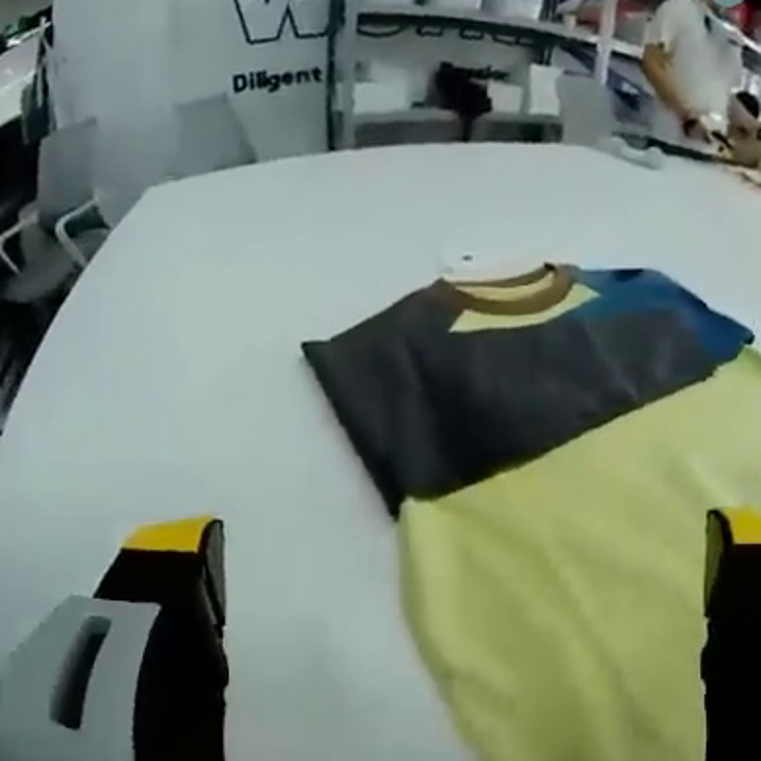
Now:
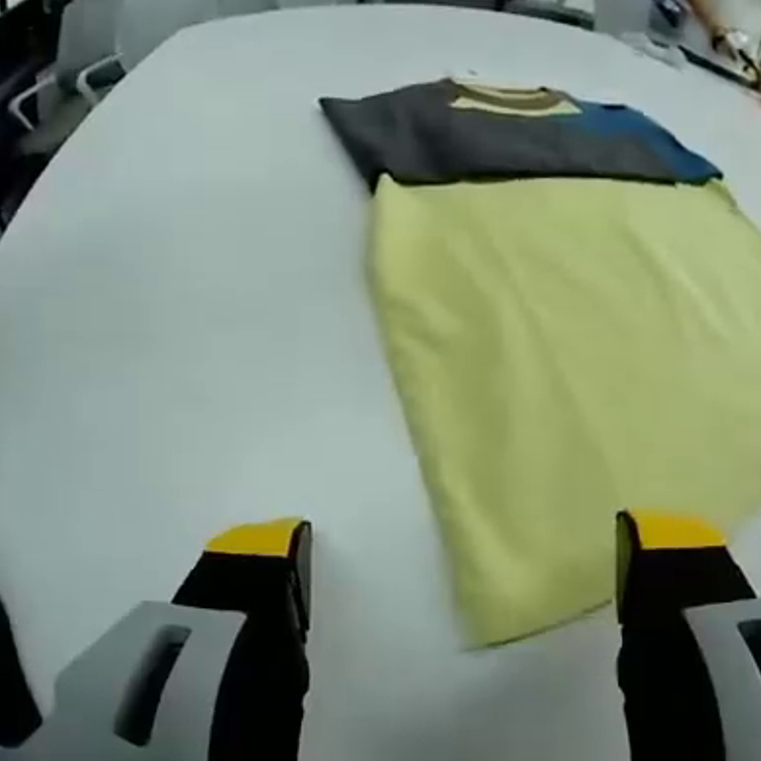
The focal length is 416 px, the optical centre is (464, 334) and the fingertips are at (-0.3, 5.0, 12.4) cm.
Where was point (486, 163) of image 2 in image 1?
[515, 432]
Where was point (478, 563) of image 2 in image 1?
out of view
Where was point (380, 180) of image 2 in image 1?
[403, 505]
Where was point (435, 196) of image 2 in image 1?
[465, 499]
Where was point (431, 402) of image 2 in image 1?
[506, 757]
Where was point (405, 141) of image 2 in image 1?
[418, 419]
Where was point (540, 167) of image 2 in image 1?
[577, 417]
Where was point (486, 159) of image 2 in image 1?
[514, 425]
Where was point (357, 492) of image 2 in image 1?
out of view
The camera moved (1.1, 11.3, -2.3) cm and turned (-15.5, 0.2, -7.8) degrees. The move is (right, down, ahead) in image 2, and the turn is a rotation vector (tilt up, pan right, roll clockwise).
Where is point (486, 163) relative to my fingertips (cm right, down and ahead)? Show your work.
Match in image 1: (515, 432)
Lens distortion: too large to triangulate
Estimated depth ≈ 26.9 cm
Right of the camera ≈ 1.5 cm
Down from the camera ≈ -11.7 cm
Offset = (right, down, depth) - fingertips = (1.5, -11.7, 26.9) - (-0.3, 5.0, 12.4) = (1.8, -16.7, 14.5) cm
Would the fingertips close on that exact spot? no
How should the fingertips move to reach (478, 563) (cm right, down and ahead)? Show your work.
Match in image 1: out of view, so can't triangulate
Estimated depth ≈ 12.8 cm
Right of the camera ≈ 0.5 cm
Down from the camera ≈ 7.9 cm
Offset = (right, down, depth) - fingertips = (0.5, 7.9, 12.8) - (-0.3, 5.0, 12.4) = (0.8, 2.9, 0.4) cm
Would the fingertips close on that exact spot? no
